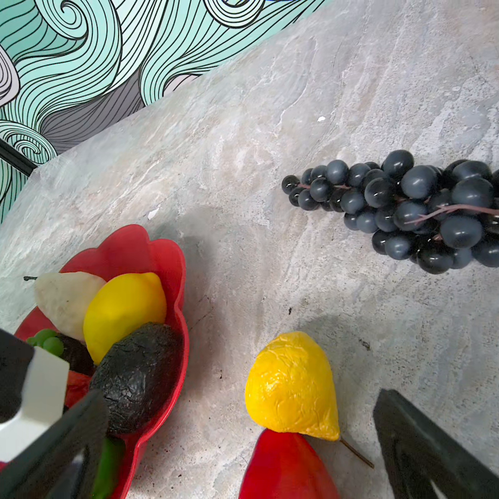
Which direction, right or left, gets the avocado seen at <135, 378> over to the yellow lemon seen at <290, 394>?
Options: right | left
right
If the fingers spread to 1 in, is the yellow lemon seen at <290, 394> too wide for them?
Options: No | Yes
Yes
